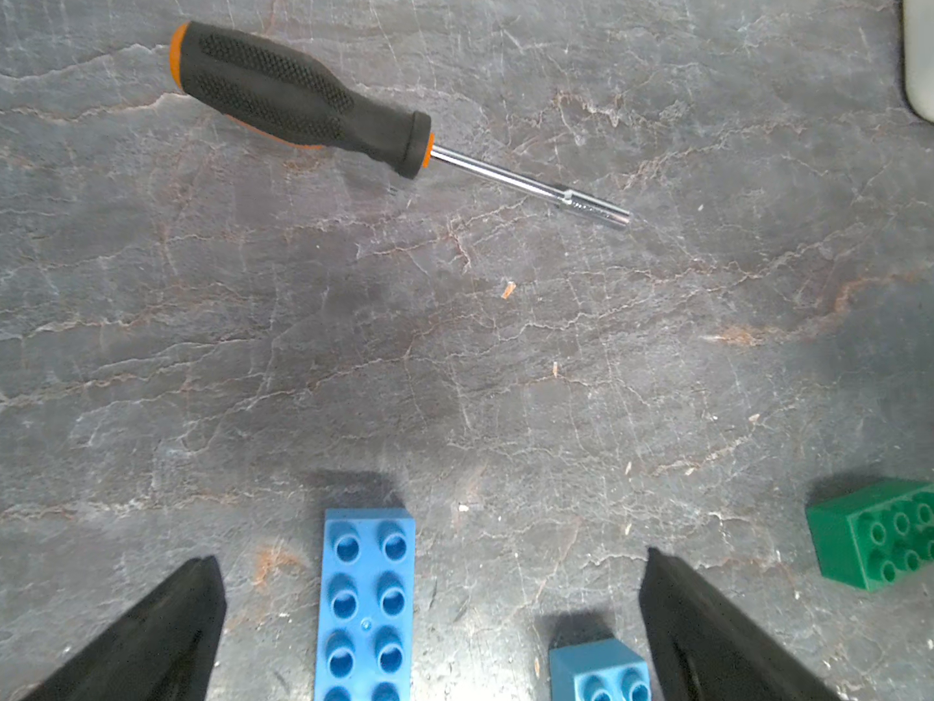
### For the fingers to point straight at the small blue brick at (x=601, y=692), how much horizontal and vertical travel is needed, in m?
0.064 to the right, 0.087 down

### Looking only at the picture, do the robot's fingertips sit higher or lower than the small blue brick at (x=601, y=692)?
higher

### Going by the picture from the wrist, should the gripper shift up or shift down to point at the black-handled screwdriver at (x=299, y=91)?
up

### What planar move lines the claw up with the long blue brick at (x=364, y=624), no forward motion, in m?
0.020 to the left, 0.055 down

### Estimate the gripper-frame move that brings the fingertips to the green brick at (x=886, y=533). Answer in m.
0.212 to the right, 0.074 down, 0.078 forward

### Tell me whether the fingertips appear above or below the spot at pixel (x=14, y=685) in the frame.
above

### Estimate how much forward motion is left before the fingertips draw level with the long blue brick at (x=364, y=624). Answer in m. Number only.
0.027

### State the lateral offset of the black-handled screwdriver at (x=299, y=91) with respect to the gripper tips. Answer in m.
0.044 to the left

